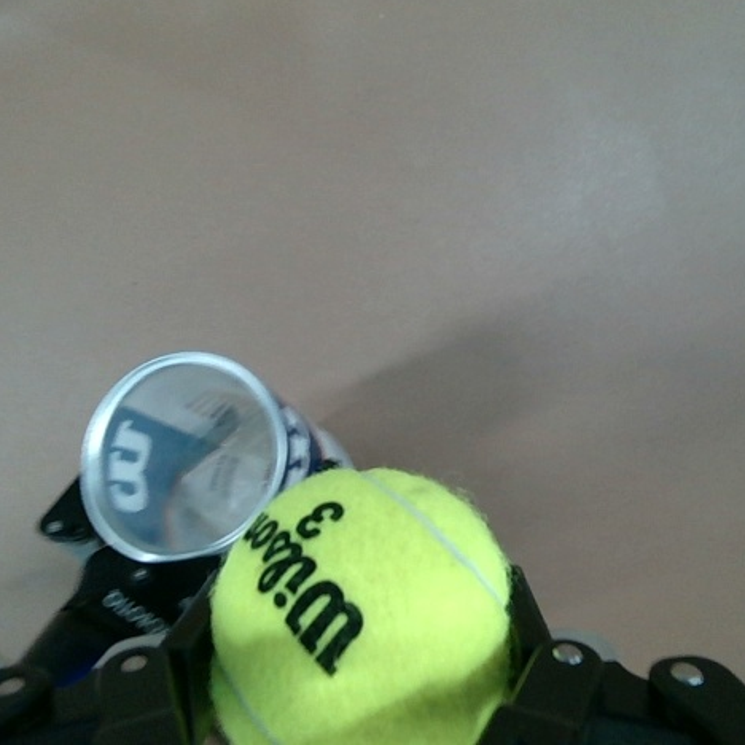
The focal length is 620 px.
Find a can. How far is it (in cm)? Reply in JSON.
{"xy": [193, 443], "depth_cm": 26.4}
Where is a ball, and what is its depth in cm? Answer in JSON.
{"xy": [360, 600], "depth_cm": 12.4}
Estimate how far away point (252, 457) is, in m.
0.268
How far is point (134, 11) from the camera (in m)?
0.423
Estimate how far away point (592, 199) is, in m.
0.432
